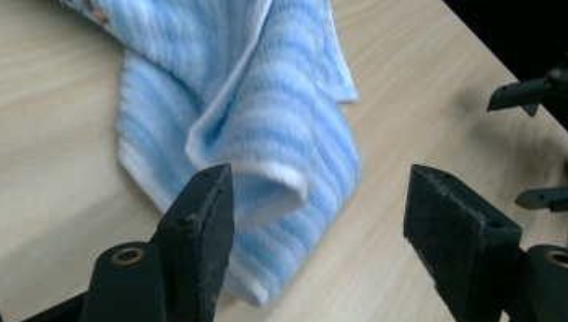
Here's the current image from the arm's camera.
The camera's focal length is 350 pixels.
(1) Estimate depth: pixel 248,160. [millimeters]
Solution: Depth: 110 millimeters.
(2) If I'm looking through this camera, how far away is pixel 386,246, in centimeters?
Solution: I'd say 20.3 centimeters.
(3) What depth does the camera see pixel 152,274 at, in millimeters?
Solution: It's roughly 61 millimeters from the lens.
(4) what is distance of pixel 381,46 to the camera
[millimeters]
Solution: Approximately 296 millimeters.
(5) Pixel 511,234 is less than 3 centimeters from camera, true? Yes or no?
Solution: no
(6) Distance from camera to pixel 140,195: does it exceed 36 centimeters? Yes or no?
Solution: no
